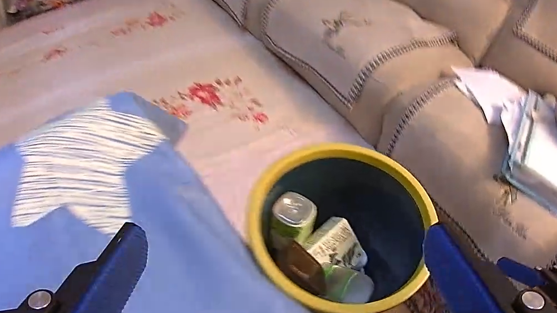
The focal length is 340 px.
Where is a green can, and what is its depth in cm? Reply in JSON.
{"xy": [291, 220], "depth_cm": 43.1}
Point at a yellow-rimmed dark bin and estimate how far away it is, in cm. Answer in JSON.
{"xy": [360, 185], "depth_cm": 48.2}
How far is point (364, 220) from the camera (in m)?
0.505
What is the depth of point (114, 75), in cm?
131.8
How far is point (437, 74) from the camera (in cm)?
104.0
